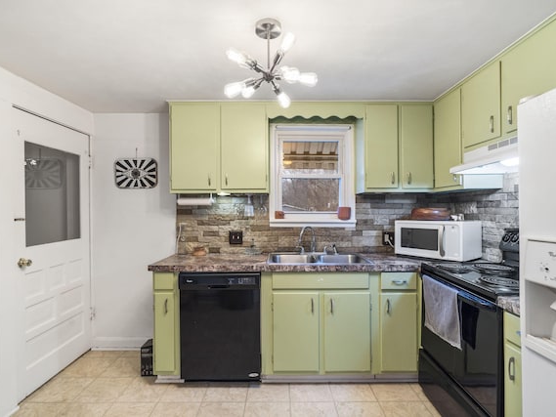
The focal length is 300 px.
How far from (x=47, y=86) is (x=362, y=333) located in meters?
3.05

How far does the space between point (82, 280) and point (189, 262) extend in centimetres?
119

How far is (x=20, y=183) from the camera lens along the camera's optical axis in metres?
2.08

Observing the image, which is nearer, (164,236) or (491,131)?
(491,131)

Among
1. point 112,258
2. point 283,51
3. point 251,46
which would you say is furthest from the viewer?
point 112,258

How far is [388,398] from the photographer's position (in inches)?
83.0

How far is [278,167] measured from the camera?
2.91m

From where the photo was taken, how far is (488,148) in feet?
5.43

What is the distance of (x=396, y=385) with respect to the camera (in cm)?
228

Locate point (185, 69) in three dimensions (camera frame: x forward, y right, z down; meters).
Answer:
(2.00, -0.63, -0.94)

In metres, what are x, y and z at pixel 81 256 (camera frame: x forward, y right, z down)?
(2.71, -1.80, 0.44)

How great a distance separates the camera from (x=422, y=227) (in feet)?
7.83

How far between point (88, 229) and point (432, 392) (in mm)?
3154

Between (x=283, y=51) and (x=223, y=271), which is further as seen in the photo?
(x=223, y=271)

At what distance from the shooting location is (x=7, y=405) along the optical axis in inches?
75.7

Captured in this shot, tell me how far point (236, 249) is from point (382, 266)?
132 cm

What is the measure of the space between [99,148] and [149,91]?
0.95 m

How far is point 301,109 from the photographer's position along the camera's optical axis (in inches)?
102

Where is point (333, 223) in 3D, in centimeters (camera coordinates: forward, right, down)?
(285, 54, 14)

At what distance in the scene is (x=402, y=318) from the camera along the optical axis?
7.39 feet

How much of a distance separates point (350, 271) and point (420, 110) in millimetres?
1556

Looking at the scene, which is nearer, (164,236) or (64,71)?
(64,71)

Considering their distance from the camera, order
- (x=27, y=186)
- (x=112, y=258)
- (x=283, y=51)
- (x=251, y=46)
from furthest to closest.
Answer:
1. (x=112, y=258)
2. (x=27, y=186)
3. (x=251, y=46)
4. (x=283, y=51)
